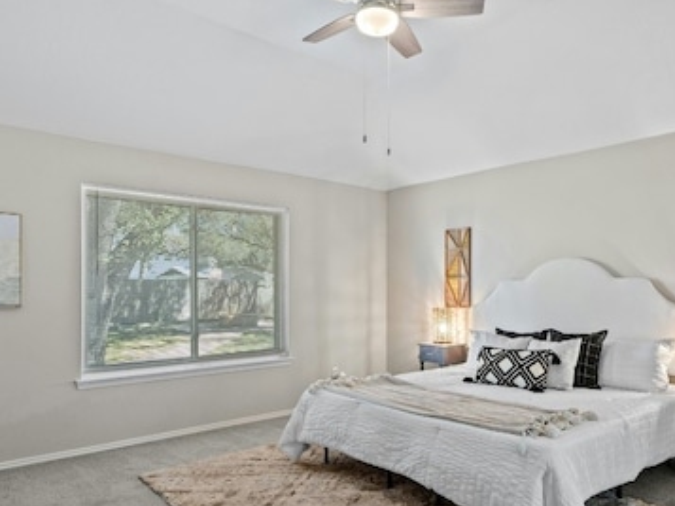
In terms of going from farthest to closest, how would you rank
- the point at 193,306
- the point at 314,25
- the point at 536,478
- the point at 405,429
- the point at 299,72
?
the point at 193,306 > the point at 299,72 > the point at 314,25 > the point at 405,429 > the point at 536,478

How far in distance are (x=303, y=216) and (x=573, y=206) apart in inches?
103

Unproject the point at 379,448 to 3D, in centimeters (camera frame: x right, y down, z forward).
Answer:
(25, 116, 326)

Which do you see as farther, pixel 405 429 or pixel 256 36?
pixel 256 36

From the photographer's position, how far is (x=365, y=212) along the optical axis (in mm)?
6396

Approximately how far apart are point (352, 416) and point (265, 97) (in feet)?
8.54

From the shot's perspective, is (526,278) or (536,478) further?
(526,278)

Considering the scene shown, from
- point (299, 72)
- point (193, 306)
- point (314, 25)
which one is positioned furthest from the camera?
point (193, 306)

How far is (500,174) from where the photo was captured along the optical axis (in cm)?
532

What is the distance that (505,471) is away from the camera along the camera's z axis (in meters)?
2.55

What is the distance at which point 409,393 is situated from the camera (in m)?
3.64

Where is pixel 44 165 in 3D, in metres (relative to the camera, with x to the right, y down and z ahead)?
(-2.10, -0.61, 4.55)

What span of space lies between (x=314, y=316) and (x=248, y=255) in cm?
91

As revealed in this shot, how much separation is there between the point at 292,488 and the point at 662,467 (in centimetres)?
257

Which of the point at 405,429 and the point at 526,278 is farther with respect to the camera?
the point at 526,278

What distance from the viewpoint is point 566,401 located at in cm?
339

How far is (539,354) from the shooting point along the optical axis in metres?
3.88

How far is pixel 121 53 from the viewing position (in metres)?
4.05

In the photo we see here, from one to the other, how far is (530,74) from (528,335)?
6.57 ft

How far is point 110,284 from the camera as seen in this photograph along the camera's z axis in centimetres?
492

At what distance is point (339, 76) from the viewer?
4634mm

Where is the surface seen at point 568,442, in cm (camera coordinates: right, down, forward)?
(113, 93, 259)

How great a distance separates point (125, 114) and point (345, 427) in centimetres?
286
